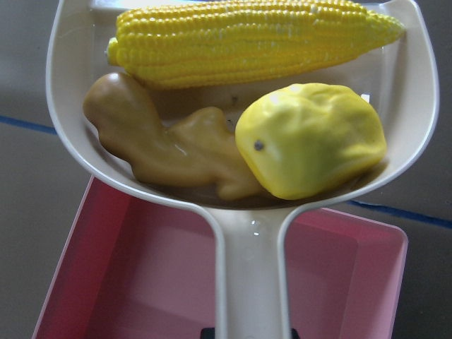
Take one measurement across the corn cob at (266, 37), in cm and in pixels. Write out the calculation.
True span ≈ 17.9 cm
Opposite edges: (106, 52), (402, 26)
Span in pixels = sqrt((402 - 106)^2 + (52 - 26)^2) = 297 px
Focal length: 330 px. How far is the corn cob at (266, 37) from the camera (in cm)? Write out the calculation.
Distance from the camera = focal length * true span / span in pixels = 330 * 17.9 / 297 = 19.9 cm
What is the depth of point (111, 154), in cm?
18.4
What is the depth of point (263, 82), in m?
0.225
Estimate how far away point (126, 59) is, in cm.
18.4
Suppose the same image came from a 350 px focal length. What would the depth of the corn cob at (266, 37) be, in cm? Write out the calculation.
Distance from the camera = focal length * true span / span in pixels = 350 * 17.9 / 297 = 21.1 cm
